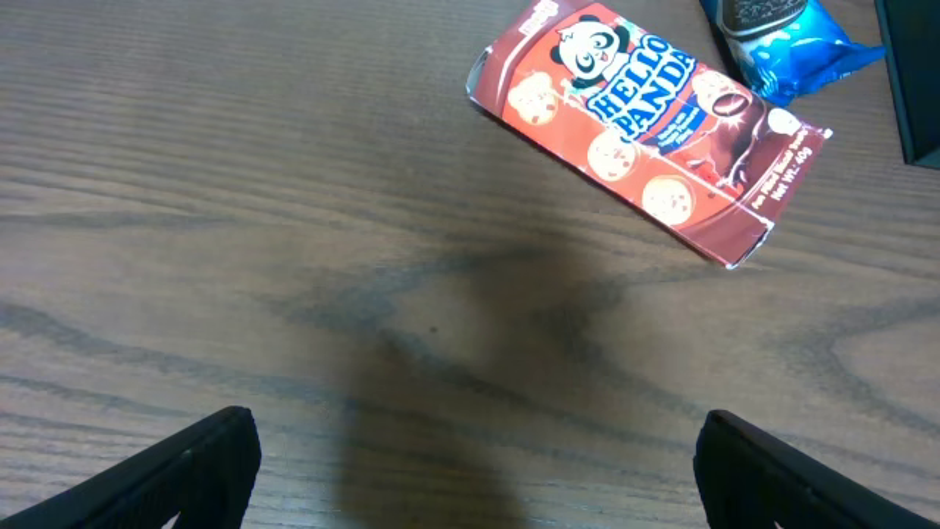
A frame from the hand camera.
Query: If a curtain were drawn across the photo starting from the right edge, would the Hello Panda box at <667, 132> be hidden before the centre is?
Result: Yes
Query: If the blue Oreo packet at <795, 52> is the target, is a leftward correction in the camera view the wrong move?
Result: Yes
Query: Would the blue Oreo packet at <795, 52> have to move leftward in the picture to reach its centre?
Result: Yes
